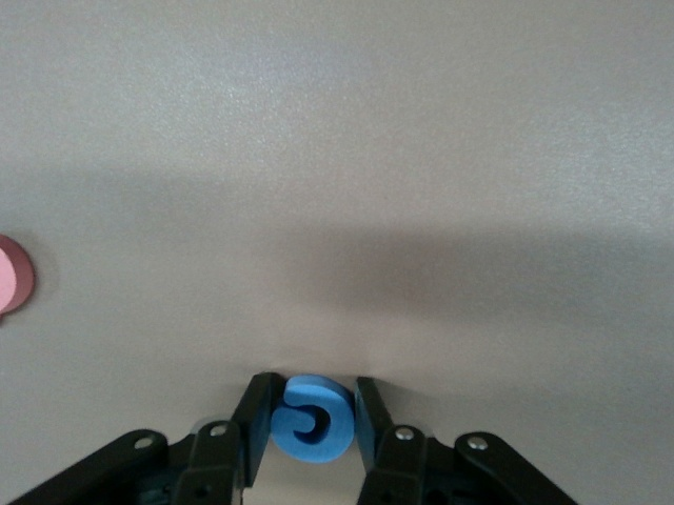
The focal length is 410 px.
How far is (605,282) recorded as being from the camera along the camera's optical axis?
0.140 meters

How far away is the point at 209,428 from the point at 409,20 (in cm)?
14.2

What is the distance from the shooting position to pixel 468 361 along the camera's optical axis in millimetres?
149

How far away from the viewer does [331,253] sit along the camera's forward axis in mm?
146

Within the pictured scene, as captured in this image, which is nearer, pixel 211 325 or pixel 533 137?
pixel 533 137

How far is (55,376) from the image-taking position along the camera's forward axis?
16.4 cm

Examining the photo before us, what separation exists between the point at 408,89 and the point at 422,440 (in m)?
0.110

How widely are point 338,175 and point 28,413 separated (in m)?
0.161

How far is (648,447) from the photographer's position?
0.149 m

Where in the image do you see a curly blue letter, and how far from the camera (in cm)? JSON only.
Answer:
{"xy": [312, 421], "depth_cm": 14.9}

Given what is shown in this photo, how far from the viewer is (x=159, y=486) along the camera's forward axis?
4.12 inches

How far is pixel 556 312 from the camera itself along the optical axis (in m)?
0.144

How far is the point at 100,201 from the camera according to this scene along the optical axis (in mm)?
150

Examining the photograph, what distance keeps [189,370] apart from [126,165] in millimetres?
81

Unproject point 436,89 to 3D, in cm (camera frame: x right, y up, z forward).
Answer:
(3.2, 5.5, 13.5)

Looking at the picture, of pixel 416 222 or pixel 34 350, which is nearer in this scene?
pixel 416 222

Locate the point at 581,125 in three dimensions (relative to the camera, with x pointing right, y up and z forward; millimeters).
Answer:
(79, 43, 133)
